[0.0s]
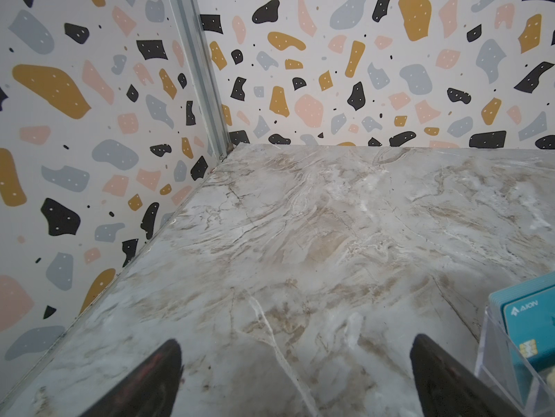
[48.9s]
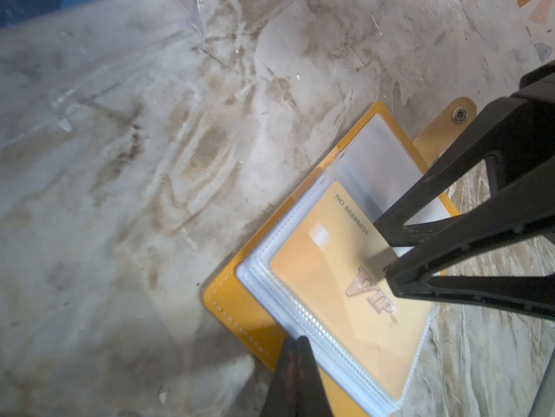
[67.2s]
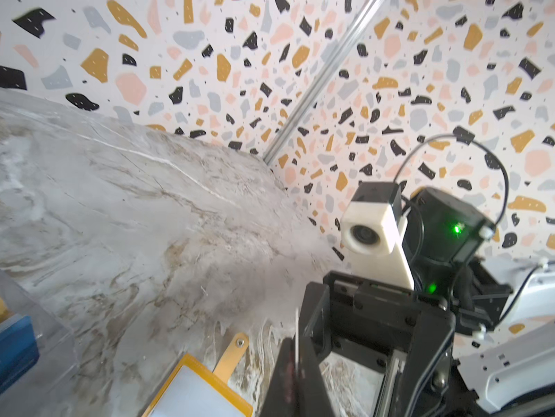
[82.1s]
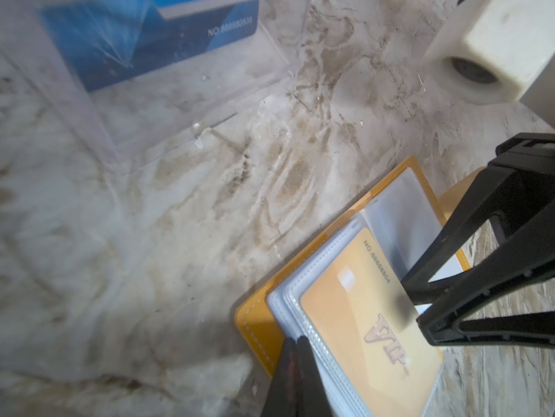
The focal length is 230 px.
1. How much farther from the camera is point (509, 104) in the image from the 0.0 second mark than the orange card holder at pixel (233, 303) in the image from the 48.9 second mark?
27.9 centimetres
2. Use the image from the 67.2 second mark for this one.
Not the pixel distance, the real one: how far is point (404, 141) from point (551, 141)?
32.3 centimetres
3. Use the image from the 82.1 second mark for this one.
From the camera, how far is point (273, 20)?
14.4 centimetres
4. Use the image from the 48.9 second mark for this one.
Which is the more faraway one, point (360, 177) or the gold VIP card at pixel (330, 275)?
point (360, 177)
